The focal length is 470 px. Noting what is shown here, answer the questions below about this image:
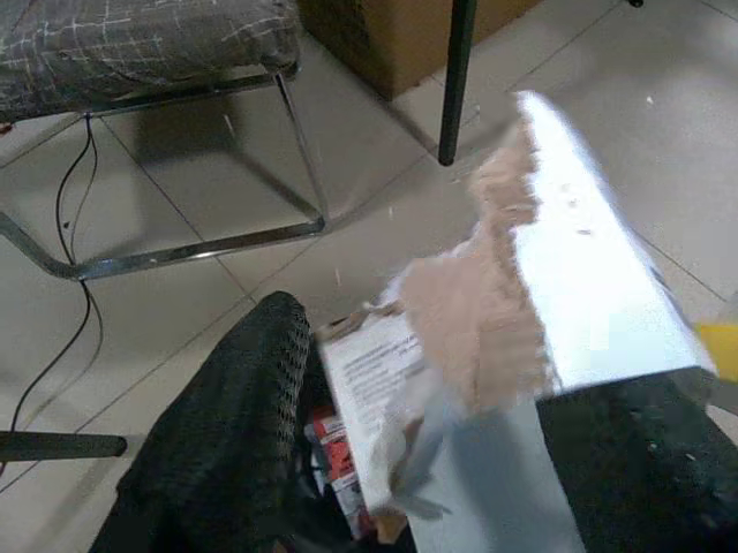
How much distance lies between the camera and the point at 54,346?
74.5 cm

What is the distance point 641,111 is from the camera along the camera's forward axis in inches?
33.96

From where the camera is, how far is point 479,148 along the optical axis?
850mm

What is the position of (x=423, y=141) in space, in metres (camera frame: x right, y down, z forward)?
(0.096, -0.250, 0.861)

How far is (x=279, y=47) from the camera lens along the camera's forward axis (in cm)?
45.2

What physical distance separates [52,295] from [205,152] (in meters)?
0.35

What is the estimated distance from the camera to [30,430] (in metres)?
0.70

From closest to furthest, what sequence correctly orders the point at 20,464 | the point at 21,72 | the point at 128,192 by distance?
the point at 21,72, the point at 20,464, the point at 128,192

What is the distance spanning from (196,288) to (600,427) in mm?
776

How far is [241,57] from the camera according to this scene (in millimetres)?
447

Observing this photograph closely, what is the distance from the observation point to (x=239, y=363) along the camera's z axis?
0.07 metres

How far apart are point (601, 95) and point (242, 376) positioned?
39.01 inches

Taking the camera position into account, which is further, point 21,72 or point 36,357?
point 36,357

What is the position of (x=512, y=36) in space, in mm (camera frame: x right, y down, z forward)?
(283, -483, 934)

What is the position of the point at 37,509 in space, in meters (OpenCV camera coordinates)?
(-0.464, 0.323, 0.658)

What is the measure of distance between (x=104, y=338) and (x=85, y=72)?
455mm

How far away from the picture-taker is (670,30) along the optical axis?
0.92 metres

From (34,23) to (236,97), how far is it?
0.50 metres

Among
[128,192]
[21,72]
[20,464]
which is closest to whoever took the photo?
[21,72]

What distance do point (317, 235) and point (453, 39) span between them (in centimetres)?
36.6

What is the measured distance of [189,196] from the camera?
32.99 inches

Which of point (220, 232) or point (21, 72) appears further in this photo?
point (220, 232)
